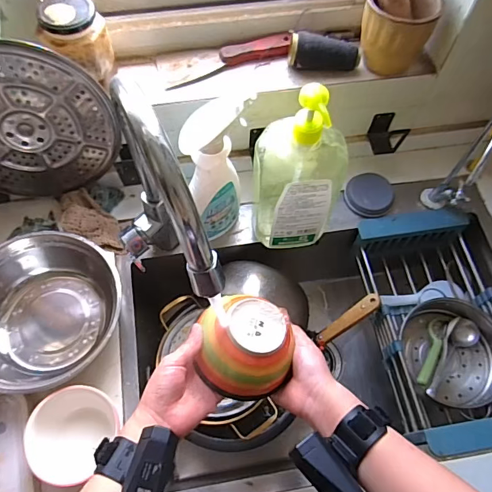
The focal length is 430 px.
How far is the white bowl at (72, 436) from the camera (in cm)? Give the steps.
Endpoints: (72, 385), (72, 487)
Actual size ≈ 13.2 cm
Size in the image = 487 - 385 = 102 px
Depth = focal length · actual size / size in the image = 430 · 13.2 / 102 = 55.6 cm
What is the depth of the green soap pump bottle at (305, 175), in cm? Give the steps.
Endpoints: (304, 85), (304, 246)
Actual size ≈ 22.2 cm
Size in the image = 246 - 85 = 161 px
Depth = focal length · actual size / size in the image = 430 · 22.2 / 161 = 59.3 cm
